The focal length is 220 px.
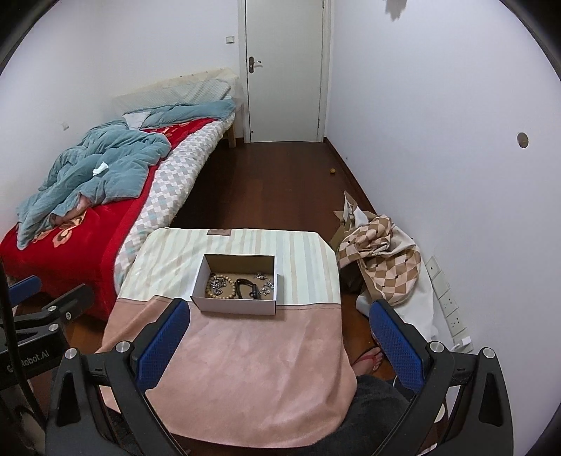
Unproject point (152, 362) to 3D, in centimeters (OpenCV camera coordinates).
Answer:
(-5.1, 5.1, 6.6)

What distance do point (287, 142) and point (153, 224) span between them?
81.67 inches

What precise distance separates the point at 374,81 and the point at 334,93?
3.019 ft

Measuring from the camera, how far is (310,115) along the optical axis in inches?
84.78

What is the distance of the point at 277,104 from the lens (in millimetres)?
2045

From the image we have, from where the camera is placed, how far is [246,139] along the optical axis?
233.2cm

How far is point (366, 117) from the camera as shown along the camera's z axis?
124.2 cm

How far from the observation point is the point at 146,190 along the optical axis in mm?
758

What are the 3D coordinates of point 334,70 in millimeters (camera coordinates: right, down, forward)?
(558, -1692, 1642)

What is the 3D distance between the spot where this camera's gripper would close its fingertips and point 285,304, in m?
0.374

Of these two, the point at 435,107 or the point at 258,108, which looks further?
the point at 258,108

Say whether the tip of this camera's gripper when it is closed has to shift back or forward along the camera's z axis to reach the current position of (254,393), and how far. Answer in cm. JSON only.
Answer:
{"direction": "forward", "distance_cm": 21.0}

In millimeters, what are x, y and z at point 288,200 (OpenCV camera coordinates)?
(68, -271, 1538)

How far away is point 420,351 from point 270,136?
2590mm

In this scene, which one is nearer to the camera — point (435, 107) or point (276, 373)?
point (276, 373)

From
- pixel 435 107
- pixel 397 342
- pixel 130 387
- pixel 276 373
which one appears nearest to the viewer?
pixel 130 387

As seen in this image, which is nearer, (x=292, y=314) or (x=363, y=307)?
(x=292, y=314)

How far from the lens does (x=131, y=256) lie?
1.832 ft

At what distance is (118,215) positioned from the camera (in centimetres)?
63.2

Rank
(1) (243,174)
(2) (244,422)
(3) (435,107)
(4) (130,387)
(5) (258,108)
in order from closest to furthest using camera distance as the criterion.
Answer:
1. (4) (130,387)
2. (2) (244,422)
3. (3) (435,107)
4. (1) (243,174)
5. (5) (258,108)

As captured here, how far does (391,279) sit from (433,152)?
571mm

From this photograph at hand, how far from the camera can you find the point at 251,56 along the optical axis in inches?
63.69

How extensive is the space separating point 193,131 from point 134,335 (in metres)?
1.395

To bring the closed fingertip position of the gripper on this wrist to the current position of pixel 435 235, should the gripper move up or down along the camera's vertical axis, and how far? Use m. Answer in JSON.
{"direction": "up", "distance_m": 0.051}

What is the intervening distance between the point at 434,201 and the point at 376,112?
73.5 centimetres

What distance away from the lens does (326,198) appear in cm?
157.3

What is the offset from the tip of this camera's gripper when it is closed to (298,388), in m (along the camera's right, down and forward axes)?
(0.036, 0.255, 0.218)
